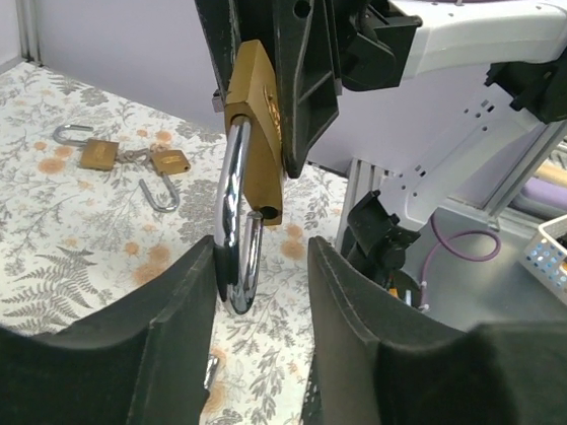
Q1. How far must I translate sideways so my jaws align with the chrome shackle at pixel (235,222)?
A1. Left 0.3 inches

